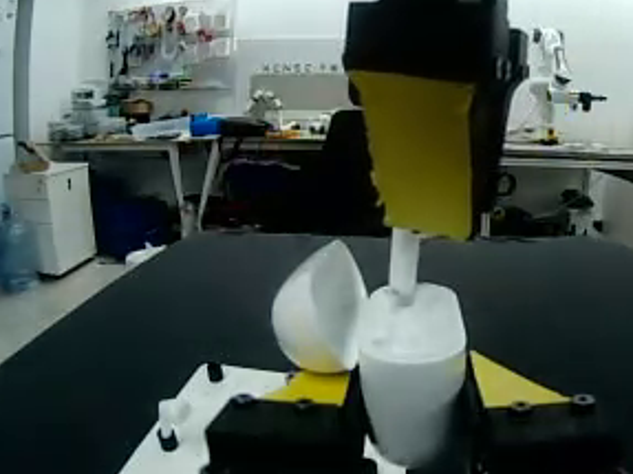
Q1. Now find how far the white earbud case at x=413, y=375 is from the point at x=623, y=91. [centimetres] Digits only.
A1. 328.6

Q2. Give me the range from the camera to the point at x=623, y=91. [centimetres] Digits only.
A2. 251.4

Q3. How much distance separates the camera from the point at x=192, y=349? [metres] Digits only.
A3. 0.390

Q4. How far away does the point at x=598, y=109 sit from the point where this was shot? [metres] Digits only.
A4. 2.587

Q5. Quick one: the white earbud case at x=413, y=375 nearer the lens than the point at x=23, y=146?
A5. yep

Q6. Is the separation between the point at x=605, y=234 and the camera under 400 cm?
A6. yep

